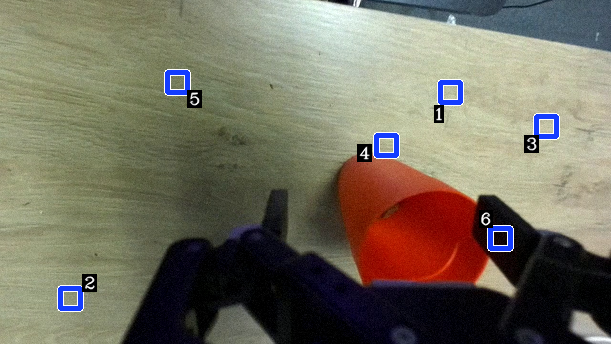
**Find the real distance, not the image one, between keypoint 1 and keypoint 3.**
0.111 meters

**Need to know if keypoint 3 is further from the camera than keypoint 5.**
yes

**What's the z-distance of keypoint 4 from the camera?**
0.336 meters

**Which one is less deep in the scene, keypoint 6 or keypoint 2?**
keypoint 6

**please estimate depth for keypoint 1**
0.326 meters

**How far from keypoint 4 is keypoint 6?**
0.206 meters

